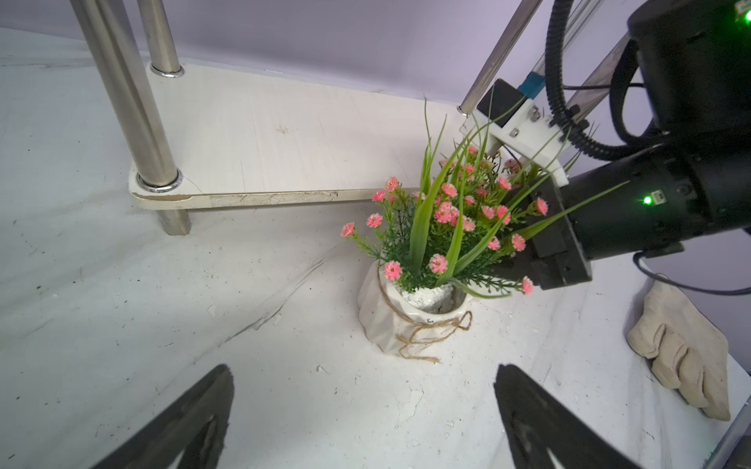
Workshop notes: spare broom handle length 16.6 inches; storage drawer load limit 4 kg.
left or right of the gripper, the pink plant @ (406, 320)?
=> Right for the pink plant @ (406, 320).
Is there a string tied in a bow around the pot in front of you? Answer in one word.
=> Yes
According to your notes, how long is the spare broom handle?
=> The spare broom handle is 16.6 inches long.
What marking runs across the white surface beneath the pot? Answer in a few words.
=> Grey marble-like veins
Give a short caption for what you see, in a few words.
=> Pink flowers in a white pot
